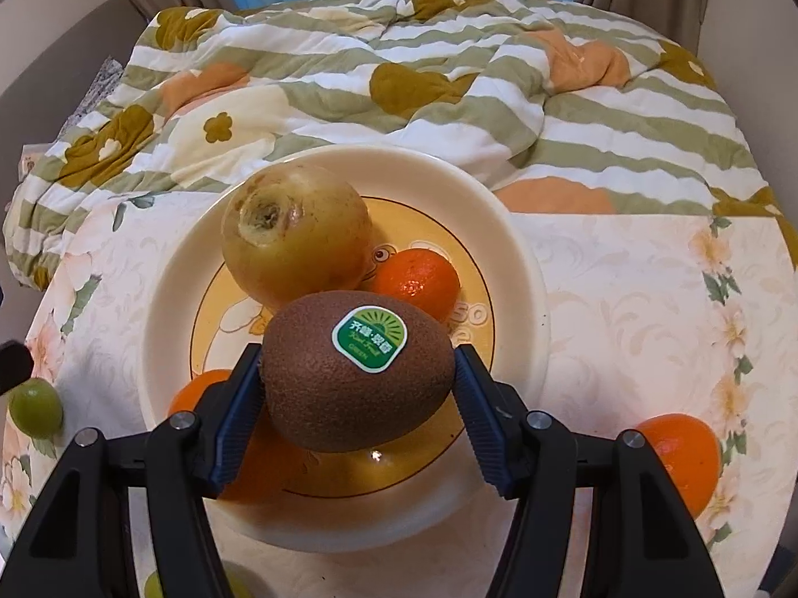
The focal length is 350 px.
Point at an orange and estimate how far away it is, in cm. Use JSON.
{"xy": [421, 278], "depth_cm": 13.9}
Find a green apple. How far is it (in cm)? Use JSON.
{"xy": [295, 227], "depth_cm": 13.6}
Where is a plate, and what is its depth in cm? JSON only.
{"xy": [349, 501], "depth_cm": 12.2}
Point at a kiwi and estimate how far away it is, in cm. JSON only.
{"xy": [324, 401], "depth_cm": 8.9}
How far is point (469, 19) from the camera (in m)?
0.641
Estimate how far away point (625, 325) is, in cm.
13.7
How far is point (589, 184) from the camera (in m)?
0.354
